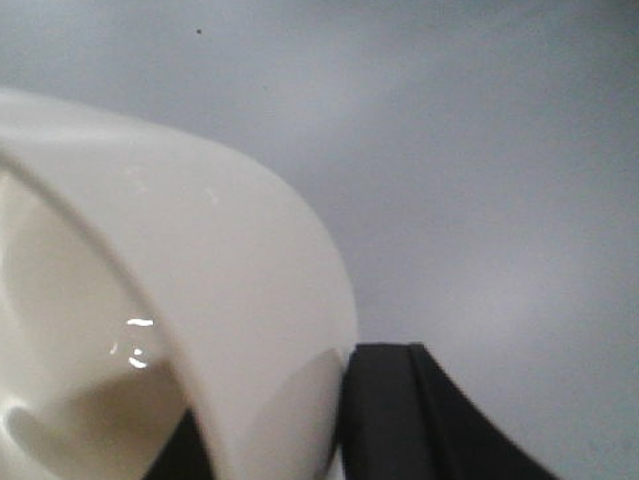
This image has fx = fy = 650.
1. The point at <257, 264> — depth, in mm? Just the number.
200
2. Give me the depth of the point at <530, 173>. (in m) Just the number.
1.366
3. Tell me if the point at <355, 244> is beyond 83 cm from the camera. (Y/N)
Y.
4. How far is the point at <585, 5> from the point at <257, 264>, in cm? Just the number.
175.5
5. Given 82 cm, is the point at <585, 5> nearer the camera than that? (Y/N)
N.
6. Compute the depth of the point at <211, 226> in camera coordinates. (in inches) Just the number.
7.9
